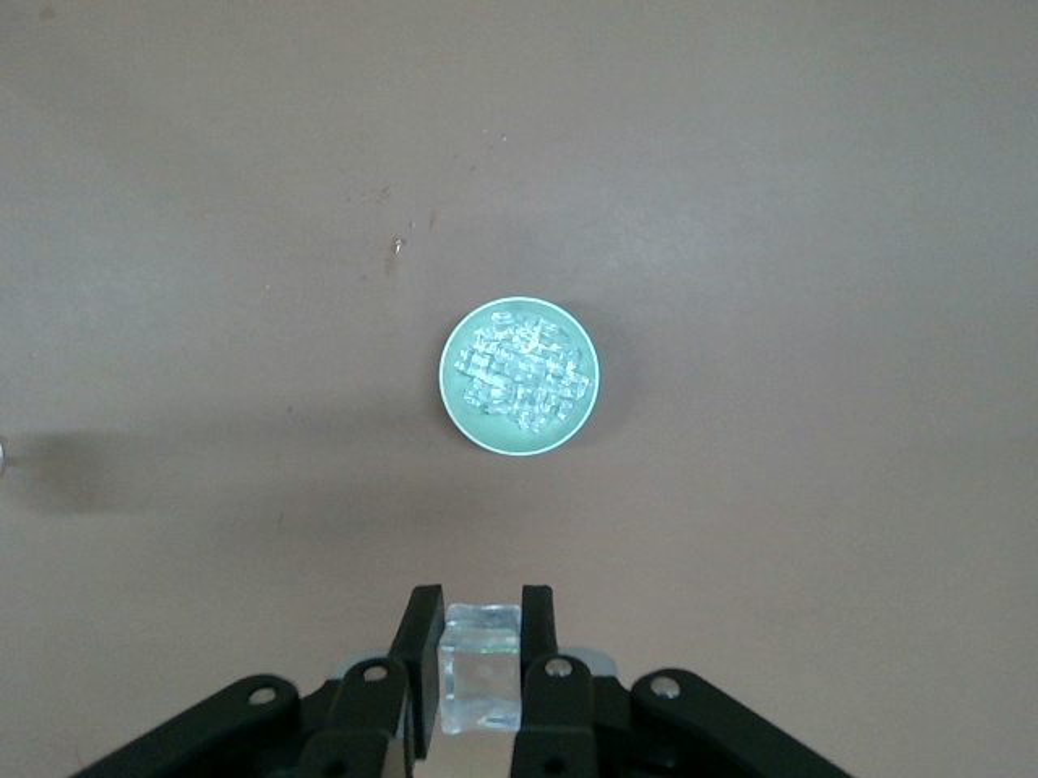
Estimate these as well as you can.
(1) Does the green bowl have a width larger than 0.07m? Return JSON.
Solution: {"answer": true}
